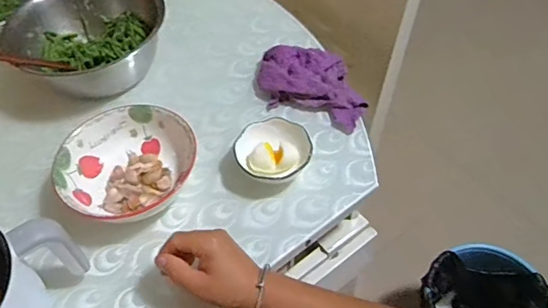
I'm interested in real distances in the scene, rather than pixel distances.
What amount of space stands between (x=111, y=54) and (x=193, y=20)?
0.176 metres

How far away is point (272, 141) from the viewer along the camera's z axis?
65.2 centimetres

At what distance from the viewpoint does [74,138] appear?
2.138ft

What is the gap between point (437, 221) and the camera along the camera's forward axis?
4.569 ft

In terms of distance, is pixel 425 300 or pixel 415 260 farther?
pixel 415 260

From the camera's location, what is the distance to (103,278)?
59.5cm

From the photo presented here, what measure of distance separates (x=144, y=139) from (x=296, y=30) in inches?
13.07

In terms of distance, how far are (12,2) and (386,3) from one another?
2.198ft

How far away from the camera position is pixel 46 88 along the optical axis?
77.1 centimetres

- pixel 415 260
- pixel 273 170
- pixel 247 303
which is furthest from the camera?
pixel 415 260

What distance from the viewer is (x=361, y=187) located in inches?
25.10

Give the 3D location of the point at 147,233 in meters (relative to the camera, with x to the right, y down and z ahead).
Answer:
(-0.160, 0.101, 0.624)

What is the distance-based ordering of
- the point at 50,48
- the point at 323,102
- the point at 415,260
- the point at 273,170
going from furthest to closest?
the point at 415,260 → the point at 50,48 → the point at 323,102 → the point at 273,170

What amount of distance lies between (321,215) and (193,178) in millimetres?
183

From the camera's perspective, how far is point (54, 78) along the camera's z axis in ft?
2.448

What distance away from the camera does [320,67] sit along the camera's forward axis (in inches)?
29.53

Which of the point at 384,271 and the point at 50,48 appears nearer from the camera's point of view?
the point at 50,48

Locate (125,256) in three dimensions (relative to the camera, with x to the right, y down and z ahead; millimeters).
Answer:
(-184, 127, 610)

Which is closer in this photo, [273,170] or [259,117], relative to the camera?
[273,170]

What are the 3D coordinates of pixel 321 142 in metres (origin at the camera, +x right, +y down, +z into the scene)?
(0.068, -0.016, 0.699)

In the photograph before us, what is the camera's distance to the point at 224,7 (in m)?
0.893

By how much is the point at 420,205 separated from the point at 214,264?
991 mm

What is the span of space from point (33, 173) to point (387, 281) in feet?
3.351
